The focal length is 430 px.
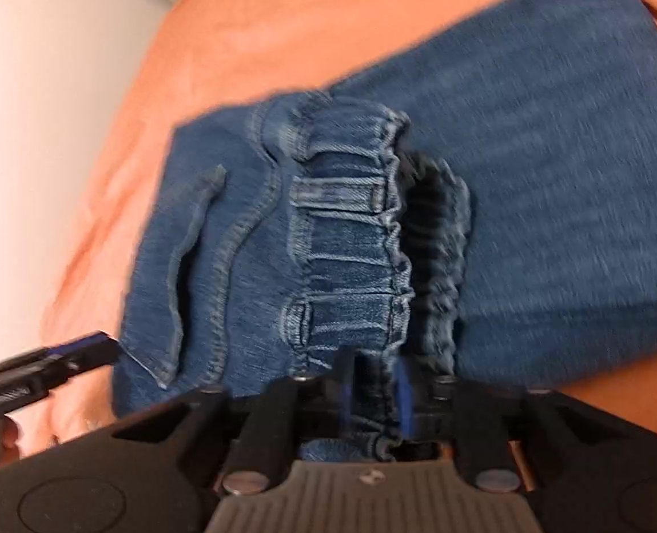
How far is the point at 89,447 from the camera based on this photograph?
6.3cm

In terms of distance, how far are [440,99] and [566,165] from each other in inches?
3.35

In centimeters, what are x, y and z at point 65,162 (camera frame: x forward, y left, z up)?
(105.0, 77.5, 29.4)

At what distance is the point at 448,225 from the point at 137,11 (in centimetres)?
162.4

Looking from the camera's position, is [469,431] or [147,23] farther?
[147,23]

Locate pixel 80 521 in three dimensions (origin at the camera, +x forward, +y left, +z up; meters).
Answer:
(0.045, 0.037, -0.036)

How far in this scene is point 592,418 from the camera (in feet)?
0.226

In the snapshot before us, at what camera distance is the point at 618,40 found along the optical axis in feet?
0.497

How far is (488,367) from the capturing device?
15.7 cm

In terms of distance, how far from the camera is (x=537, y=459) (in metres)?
0.068

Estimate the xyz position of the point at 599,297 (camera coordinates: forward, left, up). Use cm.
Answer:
(13.5, -10.0, -1.2)

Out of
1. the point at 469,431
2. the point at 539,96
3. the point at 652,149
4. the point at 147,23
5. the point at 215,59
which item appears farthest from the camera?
the point at 147,23

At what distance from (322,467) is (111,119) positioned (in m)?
1.405

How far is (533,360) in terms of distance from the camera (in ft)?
0.492

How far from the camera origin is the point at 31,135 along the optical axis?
96.5 centimetres

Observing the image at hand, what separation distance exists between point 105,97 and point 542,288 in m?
1.406

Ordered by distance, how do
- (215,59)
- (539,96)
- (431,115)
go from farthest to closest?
(215,59), (431,115), (539,96)

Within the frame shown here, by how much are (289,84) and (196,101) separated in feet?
0.642

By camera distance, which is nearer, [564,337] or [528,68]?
[564,337]

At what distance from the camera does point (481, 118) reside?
7.69 inches

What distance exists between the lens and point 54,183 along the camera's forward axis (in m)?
1.022

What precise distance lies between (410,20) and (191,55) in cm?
46.3

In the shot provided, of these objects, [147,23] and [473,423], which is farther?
[147,23]
